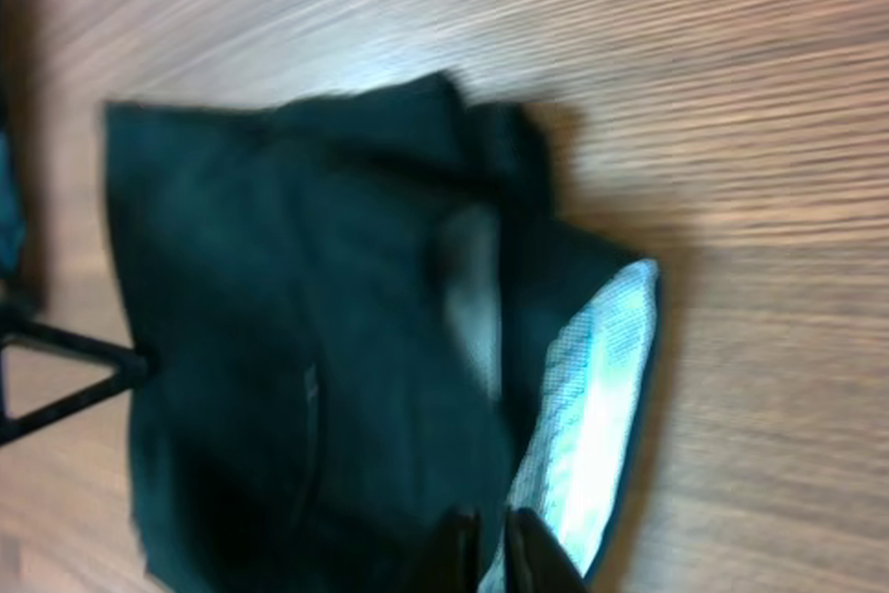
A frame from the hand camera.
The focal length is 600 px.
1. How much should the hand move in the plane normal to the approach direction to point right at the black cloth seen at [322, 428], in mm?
78 left, then 89 down
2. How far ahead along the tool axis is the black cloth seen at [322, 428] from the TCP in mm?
153
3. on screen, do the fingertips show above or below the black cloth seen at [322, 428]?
below
